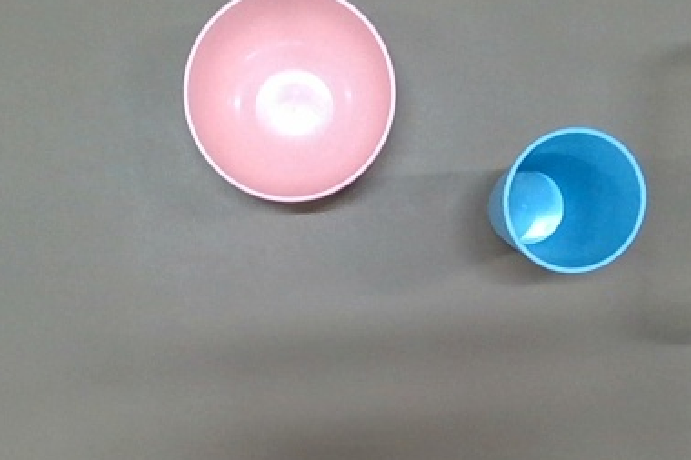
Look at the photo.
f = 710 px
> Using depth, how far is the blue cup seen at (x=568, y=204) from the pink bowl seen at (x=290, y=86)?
About 21.3 centimeters apart.
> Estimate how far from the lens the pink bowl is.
About 48.5 centimeters from the camera.
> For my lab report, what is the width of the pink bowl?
About 13.4 centimeters.
